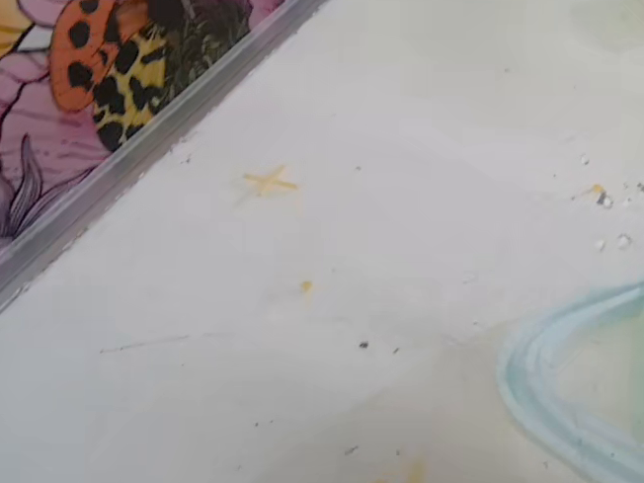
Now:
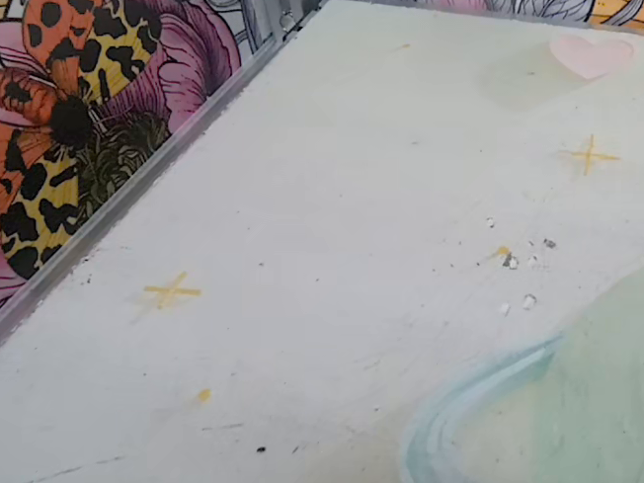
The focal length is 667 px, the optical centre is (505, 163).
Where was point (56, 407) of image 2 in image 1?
[162, 277]
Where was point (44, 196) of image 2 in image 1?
[134, 73]
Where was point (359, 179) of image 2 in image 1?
[451, 98]
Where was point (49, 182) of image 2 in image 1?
[140, 59]
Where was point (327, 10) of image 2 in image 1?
out of view
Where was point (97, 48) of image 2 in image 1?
out of view
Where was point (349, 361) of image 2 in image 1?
[446, 273]
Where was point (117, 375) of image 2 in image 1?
[219, 255]
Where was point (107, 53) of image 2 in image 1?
out of view
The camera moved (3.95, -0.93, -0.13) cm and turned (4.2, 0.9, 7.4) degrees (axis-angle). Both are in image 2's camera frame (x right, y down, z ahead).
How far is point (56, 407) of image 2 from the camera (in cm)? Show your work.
Match in image 1: (162, 277)
Lens distortion: small, but non-square pixels can throw off triangulation
Estimated depth ≈ 24.1 cm
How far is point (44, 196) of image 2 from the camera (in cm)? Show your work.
Match in image 1: (134, 73)
Lens distortion: small, but non-square pixels can throw off triangulation
Estimated depth ≈ 34.7 cm
